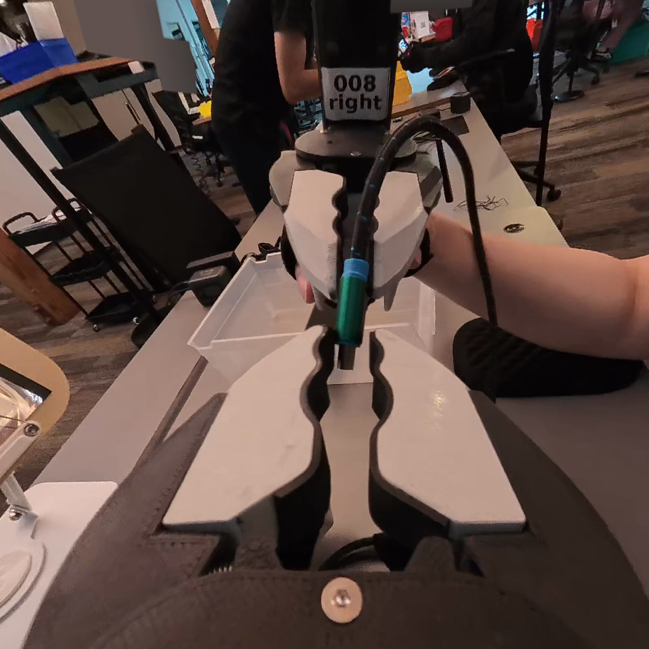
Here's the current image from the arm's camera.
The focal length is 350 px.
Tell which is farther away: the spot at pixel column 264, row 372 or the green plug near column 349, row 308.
the green plug near column 349, row 308
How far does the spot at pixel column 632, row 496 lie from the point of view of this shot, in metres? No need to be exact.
0.25m
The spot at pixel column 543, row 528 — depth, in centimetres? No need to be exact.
6cm
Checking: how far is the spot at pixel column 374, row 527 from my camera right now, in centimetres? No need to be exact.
30cm
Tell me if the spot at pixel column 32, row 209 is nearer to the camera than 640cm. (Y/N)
Y
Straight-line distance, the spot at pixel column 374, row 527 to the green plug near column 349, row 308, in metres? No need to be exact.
0.26m
